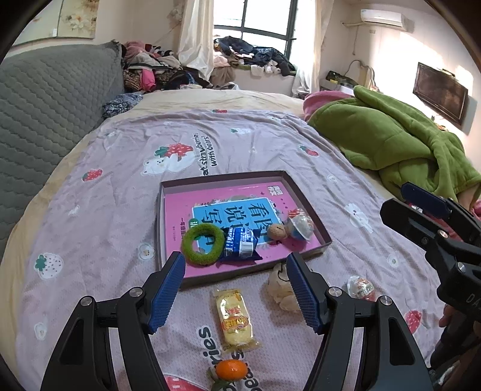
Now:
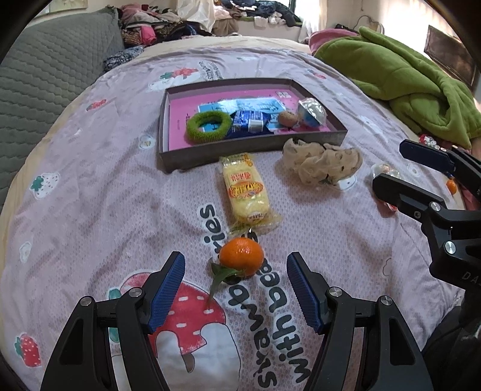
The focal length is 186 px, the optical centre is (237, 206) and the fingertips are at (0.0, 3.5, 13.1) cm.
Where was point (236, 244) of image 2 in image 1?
[228, 364]
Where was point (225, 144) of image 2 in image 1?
[219, 273]
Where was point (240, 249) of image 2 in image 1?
[231, 368]
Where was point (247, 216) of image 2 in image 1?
[236, 344]
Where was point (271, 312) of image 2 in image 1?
out of view
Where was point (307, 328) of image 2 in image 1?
out of view
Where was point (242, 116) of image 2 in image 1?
[234, 236]
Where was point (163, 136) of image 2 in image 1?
[161, 248]
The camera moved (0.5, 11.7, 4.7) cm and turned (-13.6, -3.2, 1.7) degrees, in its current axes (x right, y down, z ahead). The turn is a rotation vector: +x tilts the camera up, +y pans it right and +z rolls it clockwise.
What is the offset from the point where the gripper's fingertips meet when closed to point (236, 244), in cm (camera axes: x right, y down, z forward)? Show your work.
Same point in image 1: (228, 364)
Lens distortion: too large to triangulate
Depth by eye ≈ 15.8 cm
Right of the camera = (x - centre x) · depth / focal length = (236 - 237) · 15.8 / 186 = -0.1 cm
Down from the camera = (y - centre y) · depth / focal length = (244 - 206) · 15.8 / 186 = 3.2 cm
From the fingertips = (right, down, depth) - fingertips = (-0.1, 3.2, 15.8) - (0.0, 3.5, 13.1) = (-0.1, -0.3, 2.7) cm
Would the fingertips close on that exact spot? no
